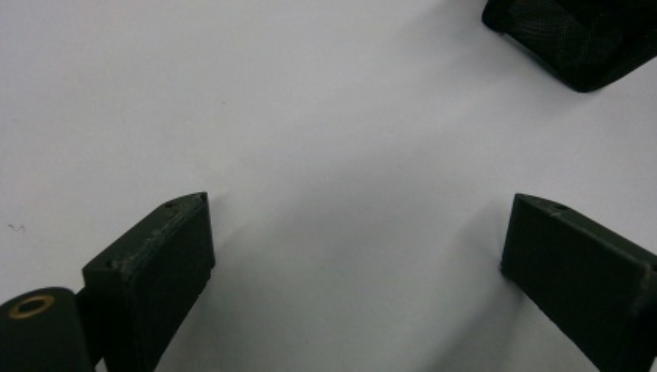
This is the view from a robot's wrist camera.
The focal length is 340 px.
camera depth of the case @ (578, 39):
12 centimeters
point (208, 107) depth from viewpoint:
13 centimeters
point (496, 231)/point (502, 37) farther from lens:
point (502, 37)
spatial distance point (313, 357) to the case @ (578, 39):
14 centimeters
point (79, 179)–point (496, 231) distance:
14 centimeters
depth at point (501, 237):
10 centimeters
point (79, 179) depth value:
11 centimeters
